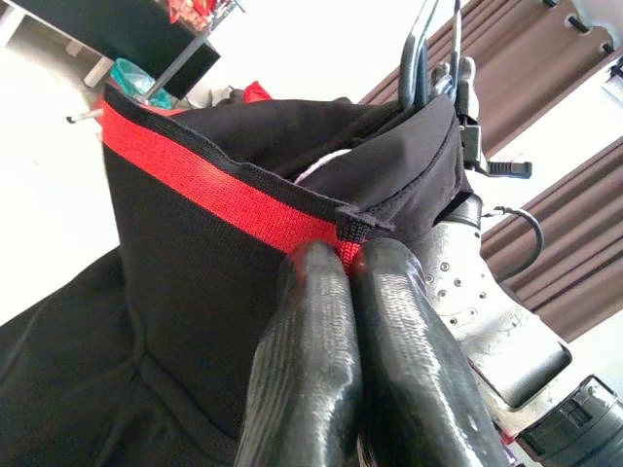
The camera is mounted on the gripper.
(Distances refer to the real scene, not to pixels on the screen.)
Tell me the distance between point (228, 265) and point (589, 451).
8.6 inches

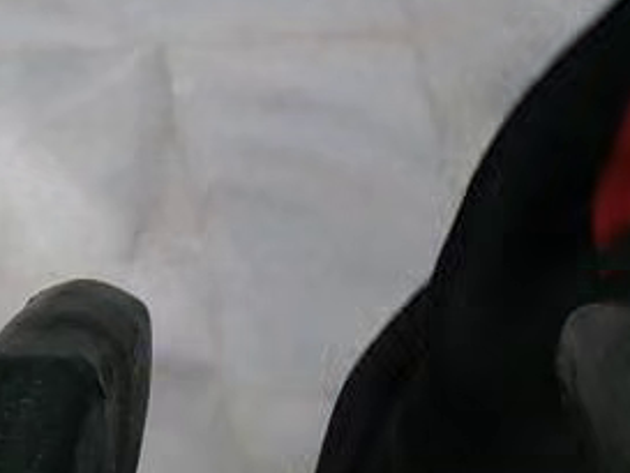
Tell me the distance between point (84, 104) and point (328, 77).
9.8 inches

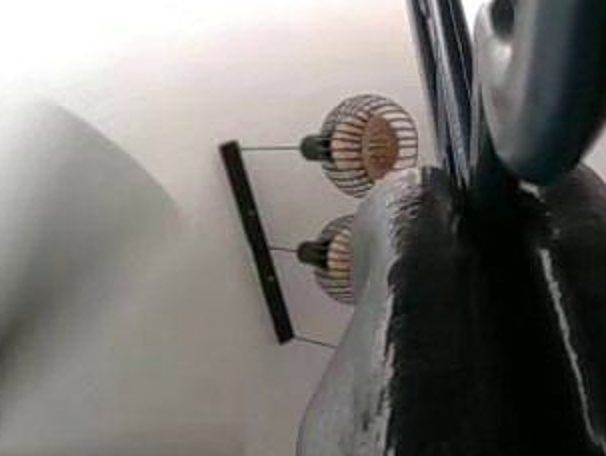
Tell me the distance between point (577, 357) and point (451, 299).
0.5 inches

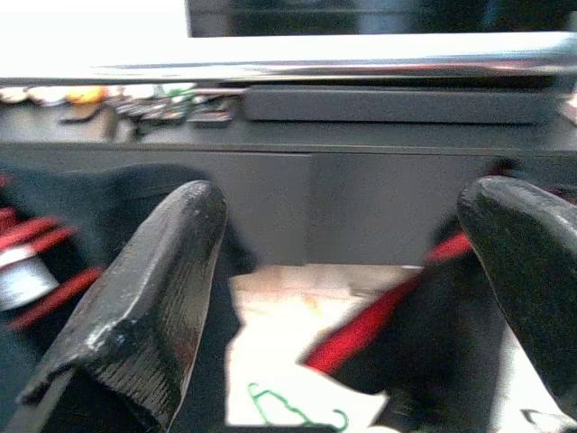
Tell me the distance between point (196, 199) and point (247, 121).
34.4 inches

